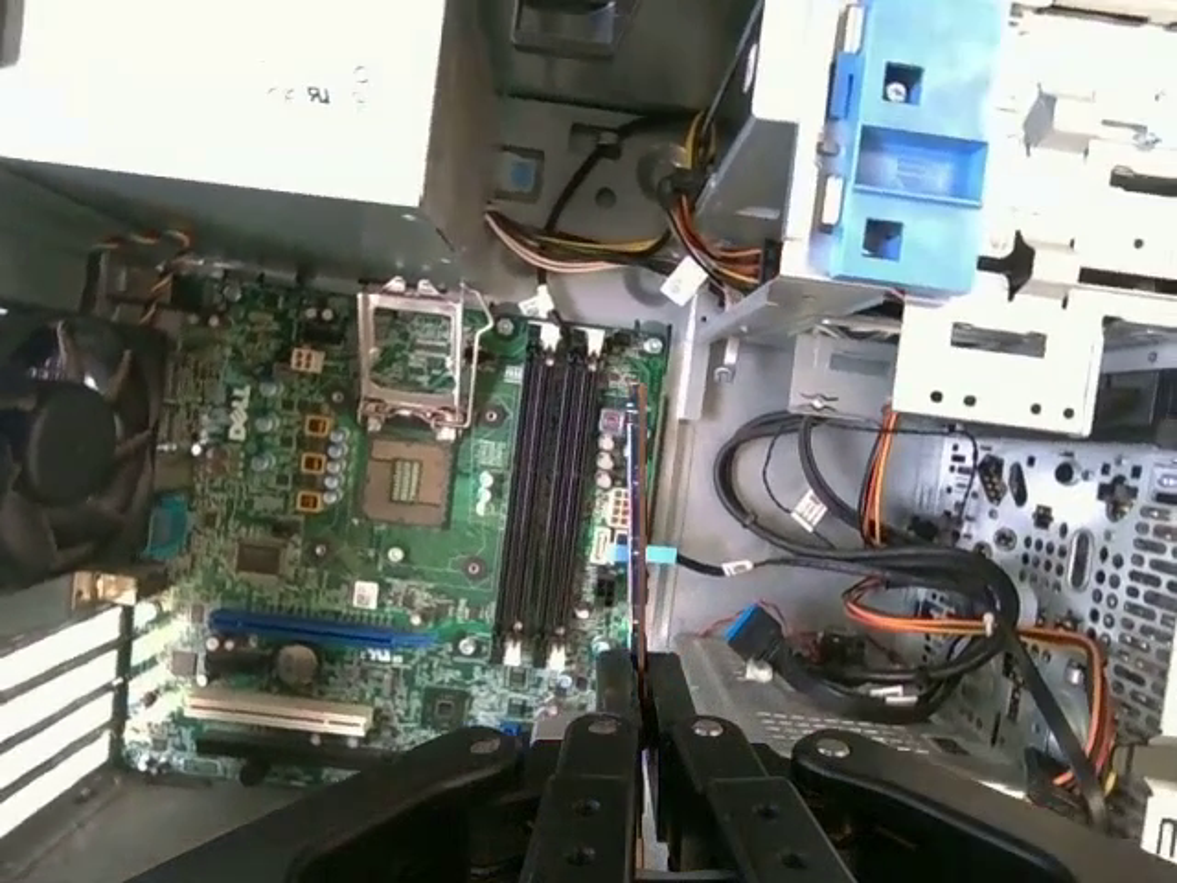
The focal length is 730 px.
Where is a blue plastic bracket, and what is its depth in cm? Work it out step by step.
Position in the image: (902, 149)
Edges: (828, 131), (987, 149)
Apparent size = sqrt((987 - 828)^2 + (149 - 131)^2) = 160 px
Actual size: about 4.5 cm
Depth = focal length * actual size / apparent size = 730 * 4.5 / 160 = 20.5 cm
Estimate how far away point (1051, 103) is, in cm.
20.9
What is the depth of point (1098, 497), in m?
0.264
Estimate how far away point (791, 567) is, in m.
0.375
